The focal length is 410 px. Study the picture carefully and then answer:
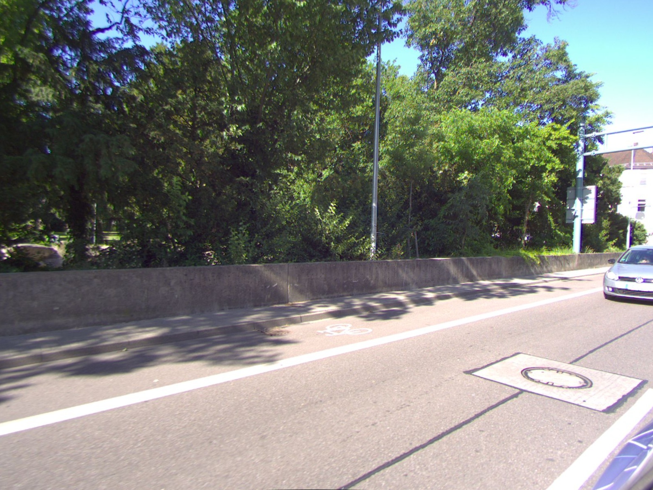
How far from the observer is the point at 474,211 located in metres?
17.8

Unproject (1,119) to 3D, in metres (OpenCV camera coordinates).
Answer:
(-6.63, -2.46, 8.06)

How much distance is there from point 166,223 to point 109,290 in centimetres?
210

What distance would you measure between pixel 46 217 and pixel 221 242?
3.48 meters

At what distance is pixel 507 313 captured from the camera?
27.9 ft

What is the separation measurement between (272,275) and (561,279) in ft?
41.8

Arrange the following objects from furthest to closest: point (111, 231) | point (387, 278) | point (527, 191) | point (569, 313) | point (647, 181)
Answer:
point (647, 181) → point (527, 191) → point (387, 278) → point (569, 313) → point (111, 231)

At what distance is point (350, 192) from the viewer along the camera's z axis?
1506 cm

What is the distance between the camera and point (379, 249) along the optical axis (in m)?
11.3

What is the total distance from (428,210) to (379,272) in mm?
10876

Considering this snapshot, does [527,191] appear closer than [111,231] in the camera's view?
No

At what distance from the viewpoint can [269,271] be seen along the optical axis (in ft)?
26.8

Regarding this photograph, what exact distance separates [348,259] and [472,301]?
322 cm

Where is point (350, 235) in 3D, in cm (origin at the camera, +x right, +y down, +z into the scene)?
(68, -26, 1151)

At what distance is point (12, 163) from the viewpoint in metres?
6.63

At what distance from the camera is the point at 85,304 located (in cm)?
602

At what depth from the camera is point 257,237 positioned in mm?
9022

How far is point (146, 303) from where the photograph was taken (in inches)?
260

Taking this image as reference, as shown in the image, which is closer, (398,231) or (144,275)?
(144,275)

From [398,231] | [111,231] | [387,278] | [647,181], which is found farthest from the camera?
[647,181]

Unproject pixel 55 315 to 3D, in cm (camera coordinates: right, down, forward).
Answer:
(-392, 97, 577)

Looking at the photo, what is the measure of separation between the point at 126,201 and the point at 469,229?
11986mm

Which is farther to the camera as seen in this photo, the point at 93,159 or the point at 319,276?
the point at 319,276
